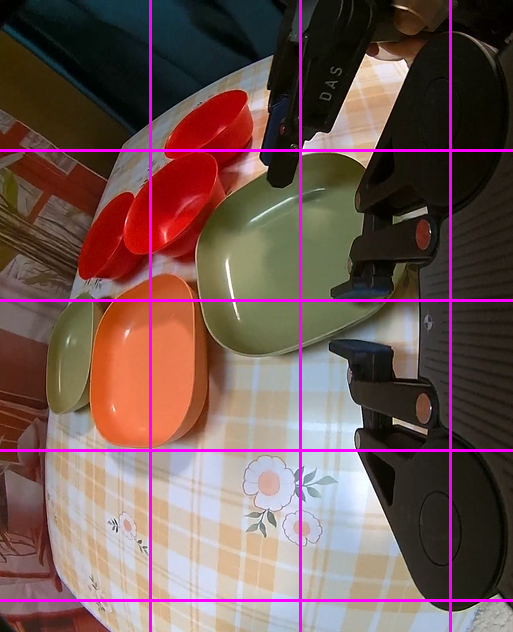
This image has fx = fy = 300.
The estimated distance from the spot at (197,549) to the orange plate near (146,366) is 6.9 in.
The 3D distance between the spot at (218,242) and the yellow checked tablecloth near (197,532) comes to 9.7 in.
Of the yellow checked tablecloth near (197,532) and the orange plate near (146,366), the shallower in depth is the yellow checked tablecloth.
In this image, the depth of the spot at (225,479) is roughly 7.7 in.
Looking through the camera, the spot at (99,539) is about 9.4 in away.
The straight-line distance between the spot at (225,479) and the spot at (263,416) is 2.3 in.
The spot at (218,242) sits 9.6 in from the camera.
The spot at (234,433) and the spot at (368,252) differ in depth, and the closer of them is the spot at (368,252).
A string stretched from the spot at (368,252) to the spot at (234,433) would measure 6.5 in.
